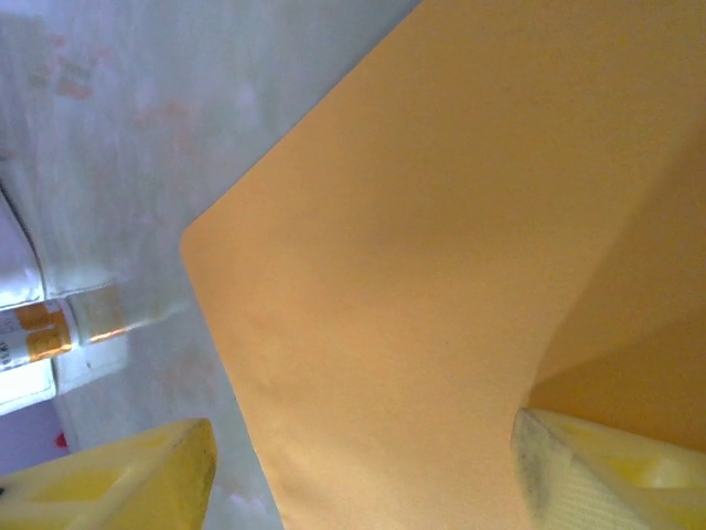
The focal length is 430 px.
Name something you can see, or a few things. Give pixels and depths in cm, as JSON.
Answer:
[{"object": "small white bottle", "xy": [44, 331], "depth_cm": 36.2}]

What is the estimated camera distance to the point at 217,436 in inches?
8.40

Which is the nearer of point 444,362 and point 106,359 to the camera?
point 444,362

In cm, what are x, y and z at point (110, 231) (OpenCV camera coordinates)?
(-14.8, -2.1, 25.7)

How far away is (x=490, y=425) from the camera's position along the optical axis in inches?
3.90

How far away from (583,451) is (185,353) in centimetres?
19.2

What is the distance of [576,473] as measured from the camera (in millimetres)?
68

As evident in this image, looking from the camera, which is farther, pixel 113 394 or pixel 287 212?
pixel 113 394

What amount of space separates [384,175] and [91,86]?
0.206m

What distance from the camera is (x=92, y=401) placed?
41.0cm

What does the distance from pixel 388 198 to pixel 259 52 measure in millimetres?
63

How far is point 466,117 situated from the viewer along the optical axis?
0.086 m

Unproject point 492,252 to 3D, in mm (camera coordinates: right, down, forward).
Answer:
(28, -3, 89)

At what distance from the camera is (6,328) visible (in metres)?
0.346

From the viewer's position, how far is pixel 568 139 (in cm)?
7.4

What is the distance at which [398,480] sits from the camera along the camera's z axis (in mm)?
126

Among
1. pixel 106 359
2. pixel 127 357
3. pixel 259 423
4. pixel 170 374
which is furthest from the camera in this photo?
pixel 106 359

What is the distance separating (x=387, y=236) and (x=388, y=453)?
2.58 inches
